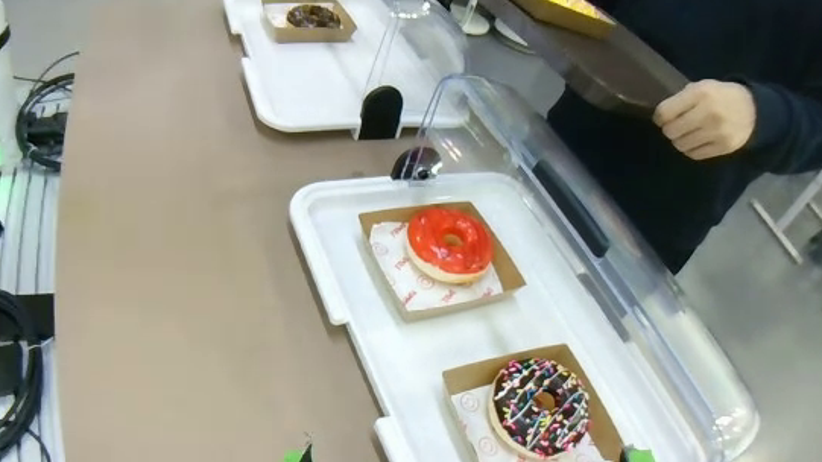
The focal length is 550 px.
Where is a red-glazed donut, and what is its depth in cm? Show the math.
Location: (448, 245)
Edge pixels: (407, 245), (493, 245)
Size in pixels = 493 - 407 = 86 px
True size ≈ 9.1 cm
Distance from the camera = focal length * true size / size in pixels = 550 * 9.1 / 86 = 58.2 cm
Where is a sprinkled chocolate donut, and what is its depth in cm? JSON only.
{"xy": [540, 400], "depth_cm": 47.4}
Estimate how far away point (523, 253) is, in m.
0.631
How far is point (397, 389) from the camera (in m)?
0.476
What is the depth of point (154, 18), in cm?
73.9
